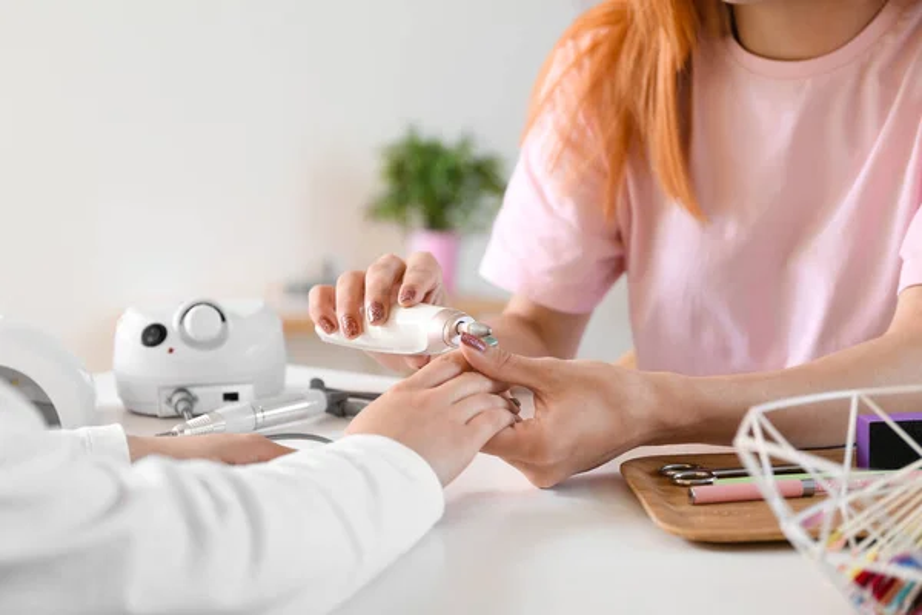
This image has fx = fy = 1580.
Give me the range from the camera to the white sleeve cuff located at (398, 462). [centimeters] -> The white sleeve cuff located at (398, 462) sits about 99.0 cm away.
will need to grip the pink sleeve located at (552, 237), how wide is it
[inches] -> About 7.1 in across.
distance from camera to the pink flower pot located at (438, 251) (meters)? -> Depth: 2.686 m.
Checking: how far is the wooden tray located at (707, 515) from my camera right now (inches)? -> About 40.1 in from the camera.
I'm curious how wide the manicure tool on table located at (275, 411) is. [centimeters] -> Close to 2.3 cm.
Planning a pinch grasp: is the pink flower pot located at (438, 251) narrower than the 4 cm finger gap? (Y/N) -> N.
